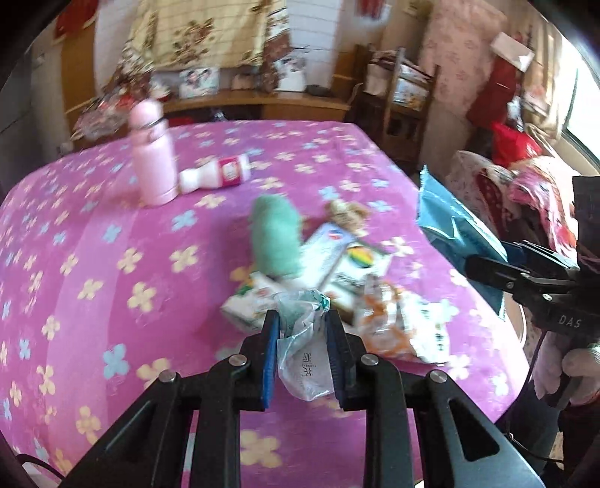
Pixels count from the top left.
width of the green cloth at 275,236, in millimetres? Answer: 56 mm
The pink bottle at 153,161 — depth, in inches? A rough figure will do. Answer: 10 in
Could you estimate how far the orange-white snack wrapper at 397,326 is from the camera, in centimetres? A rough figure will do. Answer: 19 cm
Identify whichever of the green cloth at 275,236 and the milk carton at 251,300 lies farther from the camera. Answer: The green cloth
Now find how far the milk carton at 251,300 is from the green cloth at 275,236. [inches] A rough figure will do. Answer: 3 in
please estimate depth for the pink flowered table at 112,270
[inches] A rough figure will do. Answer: 9 in
